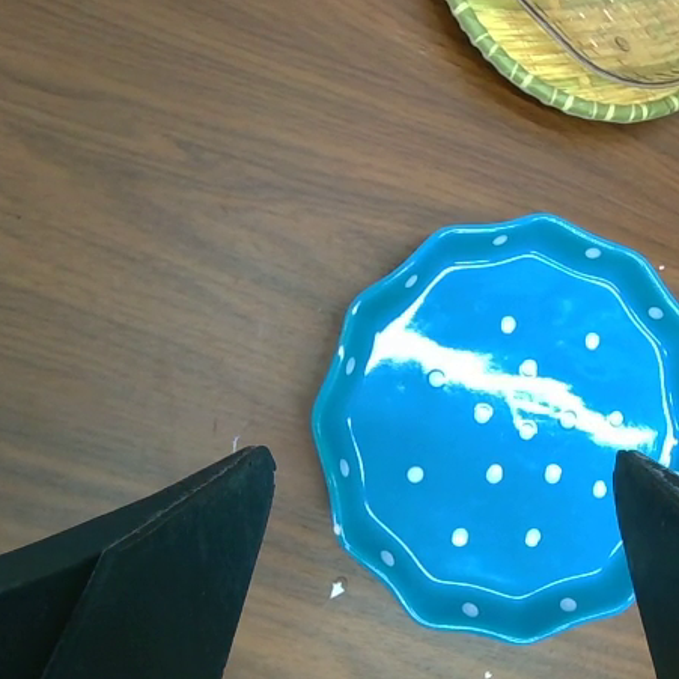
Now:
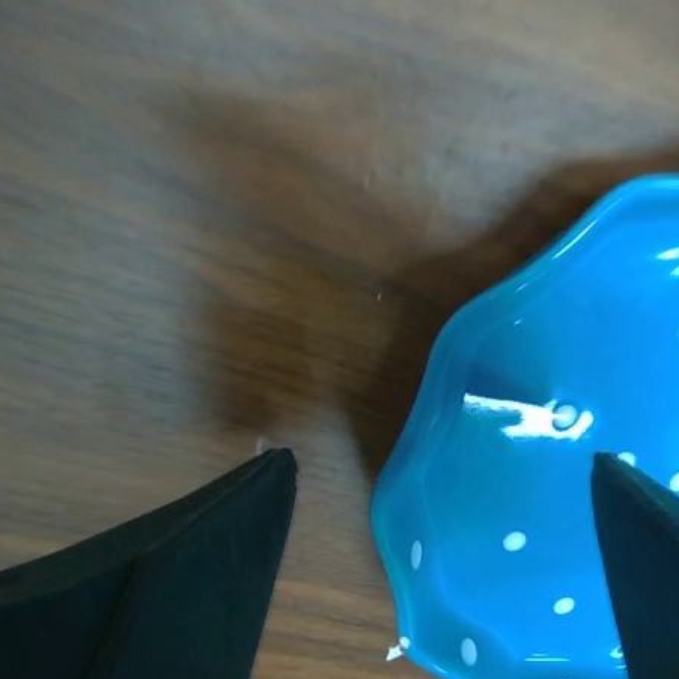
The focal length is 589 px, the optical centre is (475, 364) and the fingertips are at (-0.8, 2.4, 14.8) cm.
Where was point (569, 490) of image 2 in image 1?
[449, 434]
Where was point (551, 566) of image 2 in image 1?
[446, 499]
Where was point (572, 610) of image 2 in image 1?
[467, 543]
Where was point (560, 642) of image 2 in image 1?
[462, 569]
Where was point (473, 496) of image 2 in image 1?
[383, 433]
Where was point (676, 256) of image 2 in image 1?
[490, 280]
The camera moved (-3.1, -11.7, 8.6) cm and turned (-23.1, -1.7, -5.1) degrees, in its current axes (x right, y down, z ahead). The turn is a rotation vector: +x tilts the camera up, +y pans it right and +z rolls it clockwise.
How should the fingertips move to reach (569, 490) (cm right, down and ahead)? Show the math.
Match in image 1: (449, 434)
Lens distortion: small
With the camera's turn undone = (449, 434) rotated by (23.1, 1.7, 5.1) degrees = (471, 190)
Disparity in y = 190 - 490 = -300 px
Pixels from centre = 190 - 364 = -174 px
Depth = (focal length * move down - pixels from centre * move ahead) / disparity = (589 * (-11.7) - (-174) * 8.6) / (-300) = (-6891.3 - (-1496.4)) / (-300) = -5394.9 / (-300) = 18.0 cm
Right of the camera = (x - centre x) * depth / focal length = (569 - 475) * 18.0 / 589 = 2.9 cm
Down from the camera = (y - centre y) * depth / focal length = (490 - 364) * 18.0 / 589 = 3.9 cm
Offset = (right, down, depth) - fingertips = (2.9, 3.9, 18.0) - (-0.8, 2.4, 14.8) = (3.7, 1.5, 3.2) cm
Between the fingers? no
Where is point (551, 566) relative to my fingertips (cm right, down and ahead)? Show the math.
Match in image 1: (446, 499)
Lens distortion: small
With the camera's turn undone = (446, 499) rotated by (23.1, 1.7, 5.1) degrees = (463, 256)
Disparity in y = 256 - 566 = -310 px
Pixels from centre = 256 - 364 = -108 px
Depth = (focal length * move down - pixels from centre * move ahead) / disparity = (589 * (-11.7) - (-108) * 8.6) / (-310) = (-6891.3 - (-928.8)) / (-310) = -5962.5 / (-310) = 19.2 cm
Right of the camera = (x - centre x) * depth / focal length = (551 - 475) * 19.2 / 589 = 2.5 cm
Down from the camera = (y - centre y) * depth / focal length = (566 - 364) * 19.2 / 589 = 6.6 cm
Offset = (right, down, depth) - fingertips = (2.5, 6.6, 19.2) - (-0.8, 2.4, 14.8) = (3.3, 4.2, 4.4) cm
Between the fingers? no
